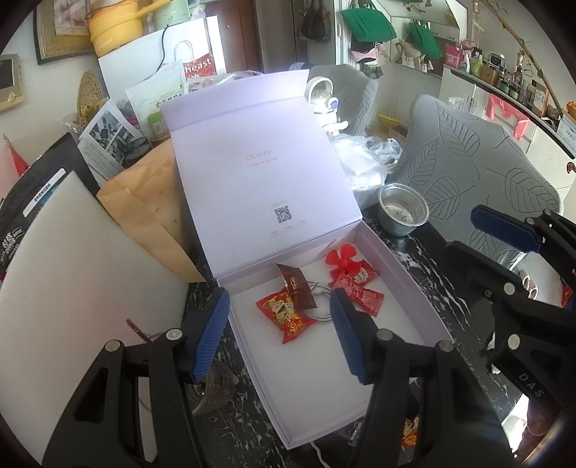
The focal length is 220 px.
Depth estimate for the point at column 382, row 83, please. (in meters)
1.660 meters

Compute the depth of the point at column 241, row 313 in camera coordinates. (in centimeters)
29.0 centimeters

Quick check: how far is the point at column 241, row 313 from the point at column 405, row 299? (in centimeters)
23.0 centimeters

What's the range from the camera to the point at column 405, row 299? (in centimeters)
25.9 centimeters

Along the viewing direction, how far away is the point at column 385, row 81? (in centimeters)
164.5 centimeters

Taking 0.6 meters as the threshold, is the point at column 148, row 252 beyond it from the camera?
no

